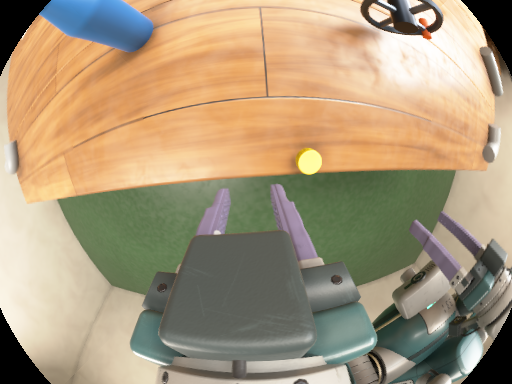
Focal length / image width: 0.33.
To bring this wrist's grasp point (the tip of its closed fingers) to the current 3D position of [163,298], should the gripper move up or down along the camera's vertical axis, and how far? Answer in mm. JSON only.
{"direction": "down", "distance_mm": 38}

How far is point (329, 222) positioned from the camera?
1225 mm

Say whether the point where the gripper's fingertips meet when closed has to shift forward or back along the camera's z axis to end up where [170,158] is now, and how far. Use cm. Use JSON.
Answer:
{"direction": "forward", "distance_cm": 5.1}

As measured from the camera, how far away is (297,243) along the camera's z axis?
0.086 m

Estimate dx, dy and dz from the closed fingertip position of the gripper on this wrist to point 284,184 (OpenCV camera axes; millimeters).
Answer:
(188, -50, 901)

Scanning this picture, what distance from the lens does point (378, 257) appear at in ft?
4.984

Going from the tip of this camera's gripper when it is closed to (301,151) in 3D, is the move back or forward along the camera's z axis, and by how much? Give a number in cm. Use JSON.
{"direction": "forward", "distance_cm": 4.8}

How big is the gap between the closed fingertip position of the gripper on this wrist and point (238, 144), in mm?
82

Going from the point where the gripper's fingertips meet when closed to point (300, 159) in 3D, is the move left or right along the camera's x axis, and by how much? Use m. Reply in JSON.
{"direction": "right", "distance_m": 0.063}

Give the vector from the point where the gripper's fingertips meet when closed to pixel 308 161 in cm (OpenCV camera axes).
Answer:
(7.5, -4.2, 4.4)

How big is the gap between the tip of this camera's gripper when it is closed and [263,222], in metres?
1.053

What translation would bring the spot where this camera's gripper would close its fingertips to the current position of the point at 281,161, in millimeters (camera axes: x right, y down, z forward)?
(41, -44, 60)

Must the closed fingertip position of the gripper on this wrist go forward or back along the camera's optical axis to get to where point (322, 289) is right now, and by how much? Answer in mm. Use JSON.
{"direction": "back", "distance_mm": 119}

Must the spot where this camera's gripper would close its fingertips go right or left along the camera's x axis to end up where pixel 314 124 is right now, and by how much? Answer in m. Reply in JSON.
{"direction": "right", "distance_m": 0.084}

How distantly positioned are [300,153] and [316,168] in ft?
0.098

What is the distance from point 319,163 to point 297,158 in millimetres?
31

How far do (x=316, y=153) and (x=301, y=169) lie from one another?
0.029 metres

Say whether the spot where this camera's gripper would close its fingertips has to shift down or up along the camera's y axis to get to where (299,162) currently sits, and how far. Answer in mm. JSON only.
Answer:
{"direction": "up", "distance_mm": 40}

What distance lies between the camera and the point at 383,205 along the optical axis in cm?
118.3

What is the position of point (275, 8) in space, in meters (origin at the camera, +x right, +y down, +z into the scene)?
(0.026, -0.243, 0.128)
